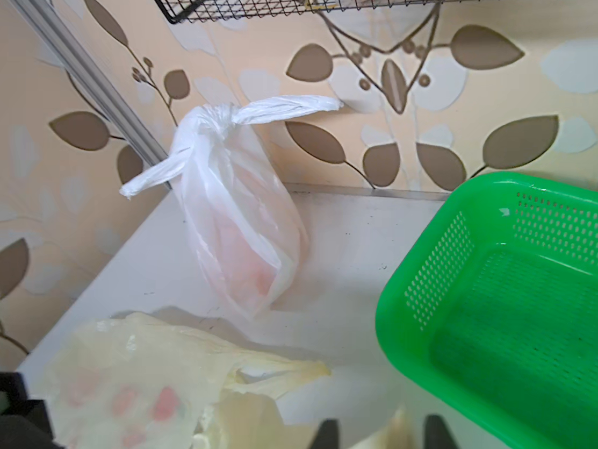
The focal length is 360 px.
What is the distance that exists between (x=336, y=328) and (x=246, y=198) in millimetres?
201

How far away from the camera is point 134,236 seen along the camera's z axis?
2.770 ft

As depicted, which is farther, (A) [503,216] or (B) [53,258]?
(B) [53,258]

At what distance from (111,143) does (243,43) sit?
0.42 meters

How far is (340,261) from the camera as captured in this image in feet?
1.84

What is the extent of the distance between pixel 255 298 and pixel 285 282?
43 mm

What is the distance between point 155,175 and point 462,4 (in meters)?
0.44

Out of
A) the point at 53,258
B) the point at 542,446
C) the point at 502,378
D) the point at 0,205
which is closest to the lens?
the point at 542,446

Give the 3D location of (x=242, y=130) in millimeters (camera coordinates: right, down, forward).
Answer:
(-71, -120, 529)

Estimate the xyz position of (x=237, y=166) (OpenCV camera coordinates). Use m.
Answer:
(-0.075, -0.070, 0.506)

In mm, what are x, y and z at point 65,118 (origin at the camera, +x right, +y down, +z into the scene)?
(-417, -182, 784)

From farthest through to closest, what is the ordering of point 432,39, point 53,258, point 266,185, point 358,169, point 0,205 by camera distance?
point 53,258, point 0,205, point 358,169, point 266,185, point 432,39

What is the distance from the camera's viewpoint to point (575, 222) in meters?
0.36

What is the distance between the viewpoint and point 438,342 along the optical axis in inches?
16.12

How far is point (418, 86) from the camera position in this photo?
0.47 m

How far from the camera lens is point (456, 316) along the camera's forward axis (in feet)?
1.37

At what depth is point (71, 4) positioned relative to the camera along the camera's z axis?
699 millimetres

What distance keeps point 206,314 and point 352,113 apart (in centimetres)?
37.3

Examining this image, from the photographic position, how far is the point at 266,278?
1.663 feet

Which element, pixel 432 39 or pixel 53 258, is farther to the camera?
pixel 53 258

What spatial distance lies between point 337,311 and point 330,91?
0.996 feet

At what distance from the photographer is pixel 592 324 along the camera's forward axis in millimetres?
339
